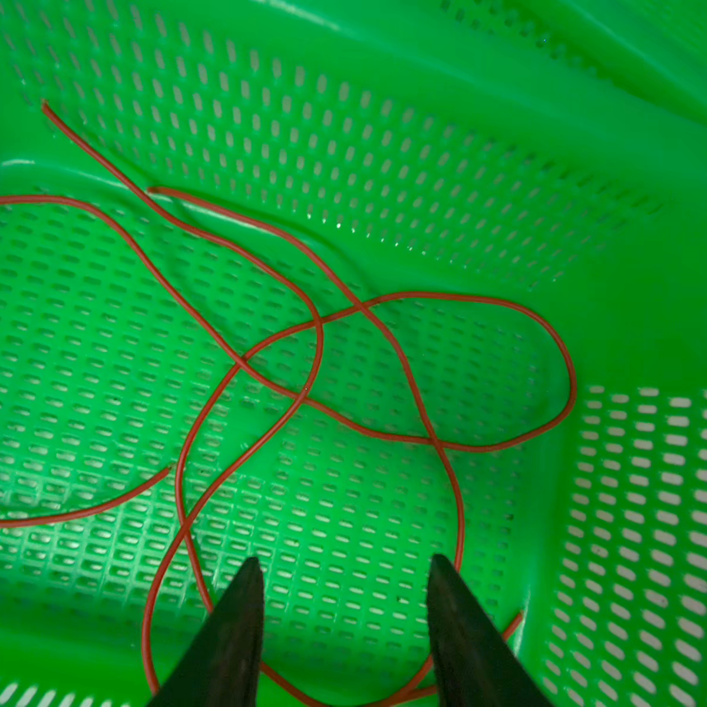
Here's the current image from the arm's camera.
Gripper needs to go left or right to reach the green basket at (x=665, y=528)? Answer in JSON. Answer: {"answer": "right"}
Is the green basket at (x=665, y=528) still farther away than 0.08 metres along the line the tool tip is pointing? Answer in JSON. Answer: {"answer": false}
